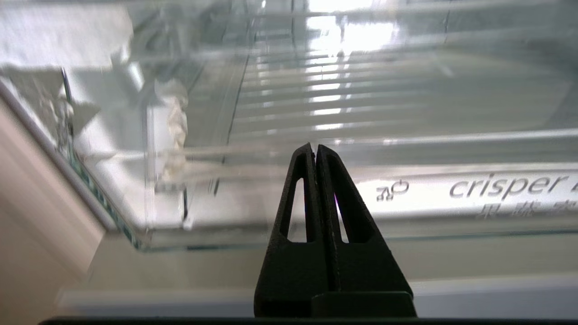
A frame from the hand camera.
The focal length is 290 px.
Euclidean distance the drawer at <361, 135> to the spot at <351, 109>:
0.024 m.
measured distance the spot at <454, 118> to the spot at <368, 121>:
0.073 m.
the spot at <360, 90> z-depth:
0.247 m.
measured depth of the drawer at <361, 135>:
0.244 m.
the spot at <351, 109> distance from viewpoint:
0.248 m.
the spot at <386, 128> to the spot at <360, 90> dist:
0.039 m.
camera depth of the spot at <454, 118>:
0.245 m.
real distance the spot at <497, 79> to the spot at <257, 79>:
0.202 m.
